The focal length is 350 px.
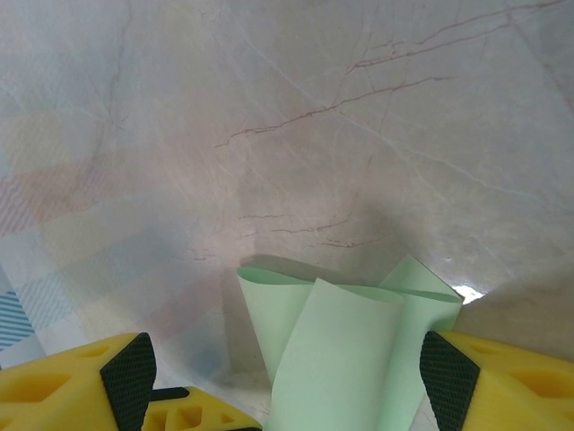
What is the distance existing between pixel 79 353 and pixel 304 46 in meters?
0.087

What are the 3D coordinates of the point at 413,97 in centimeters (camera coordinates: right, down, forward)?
(2.7, -2.5, 7.2)

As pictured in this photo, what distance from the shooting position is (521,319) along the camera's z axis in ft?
0.246

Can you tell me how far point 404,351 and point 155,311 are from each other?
0.153 meters

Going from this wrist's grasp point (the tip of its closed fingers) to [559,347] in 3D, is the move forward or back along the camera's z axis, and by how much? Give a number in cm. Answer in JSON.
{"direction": "back", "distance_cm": 2.1}

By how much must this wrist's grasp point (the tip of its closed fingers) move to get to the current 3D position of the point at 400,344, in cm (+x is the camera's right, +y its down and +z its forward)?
(3.0, -0.1, 0.1)

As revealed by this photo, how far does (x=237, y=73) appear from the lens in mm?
99

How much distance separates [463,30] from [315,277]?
0.243 feet

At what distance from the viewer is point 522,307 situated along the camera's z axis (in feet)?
0.242

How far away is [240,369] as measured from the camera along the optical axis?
0.164 metres

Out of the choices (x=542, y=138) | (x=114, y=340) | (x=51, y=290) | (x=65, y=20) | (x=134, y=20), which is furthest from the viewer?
(x=51, y=290)

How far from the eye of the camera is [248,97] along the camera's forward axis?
10.0 centimetres

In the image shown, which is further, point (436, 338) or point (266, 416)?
point (266, 416)

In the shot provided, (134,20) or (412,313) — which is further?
(134,20)

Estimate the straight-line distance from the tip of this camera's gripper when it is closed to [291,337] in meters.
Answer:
0.021

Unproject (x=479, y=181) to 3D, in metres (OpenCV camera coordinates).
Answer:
(0.039, -0.007, 0.070)

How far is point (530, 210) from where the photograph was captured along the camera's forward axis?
66 mm

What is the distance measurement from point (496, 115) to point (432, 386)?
6.6 cm

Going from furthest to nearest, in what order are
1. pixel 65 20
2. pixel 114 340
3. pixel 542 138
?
pixel 65 20 → pixel 114 340 → pixel 542 138

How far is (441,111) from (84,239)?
23.5 centimetres

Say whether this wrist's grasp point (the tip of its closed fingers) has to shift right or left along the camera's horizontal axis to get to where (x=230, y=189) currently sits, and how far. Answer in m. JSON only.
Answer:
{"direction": "left", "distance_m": 0.019}

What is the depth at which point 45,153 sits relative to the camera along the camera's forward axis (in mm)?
221

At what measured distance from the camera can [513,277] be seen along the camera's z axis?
2.86 inches

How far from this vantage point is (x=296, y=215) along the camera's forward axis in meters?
0.105

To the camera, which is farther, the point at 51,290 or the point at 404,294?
the point at 51,290

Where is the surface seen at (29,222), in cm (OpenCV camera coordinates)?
(-22.8, 0.5, 31.4)
